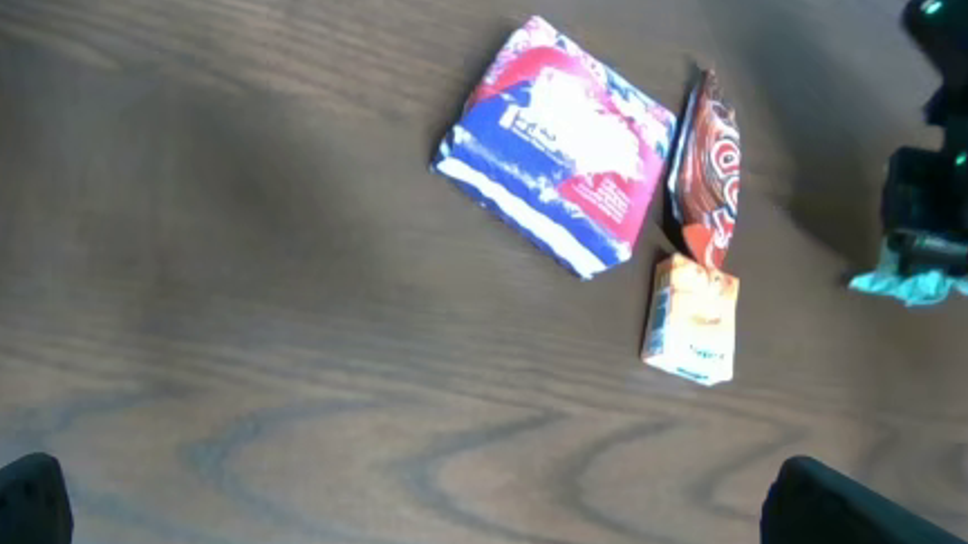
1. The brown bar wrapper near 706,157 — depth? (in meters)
0.521
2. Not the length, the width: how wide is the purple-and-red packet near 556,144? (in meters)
0.132
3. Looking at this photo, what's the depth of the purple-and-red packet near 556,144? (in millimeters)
449
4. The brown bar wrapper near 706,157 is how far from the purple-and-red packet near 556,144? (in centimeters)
14.2
